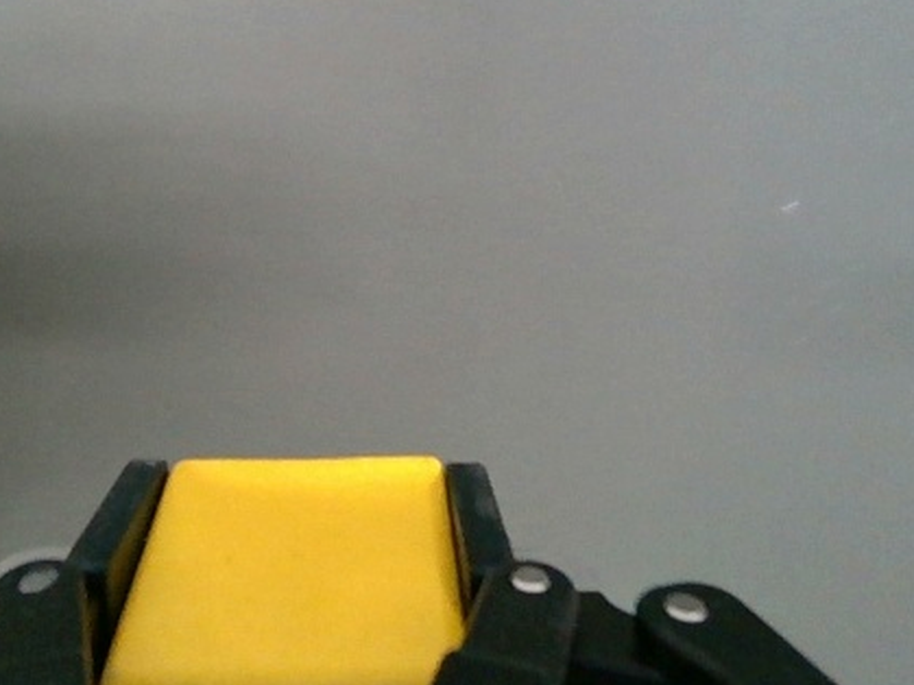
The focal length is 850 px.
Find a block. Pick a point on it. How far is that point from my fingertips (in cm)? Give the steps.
Where the fingertips would meet: pixel (288, 526), depth: about 16.4 cm
Block: pixel (291, 607), depth: about 11.9 cm
Forward = object depth - fingertip depth = 11.9 - 16.4 = -4.5 cm
Right of the fingertips: about 0.3 cm
Down from the fingertips: about -0.5 cm
Total distance = sqrt(forward^2 + right^2 + down^2) = sqrt((-4.5)^2 + 0.3^2 + (-0.5)^2) = 4.5 cm
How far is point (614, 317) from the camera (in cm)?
59.4
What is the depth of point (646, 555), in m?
0.67
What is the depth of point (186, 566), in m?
0.13
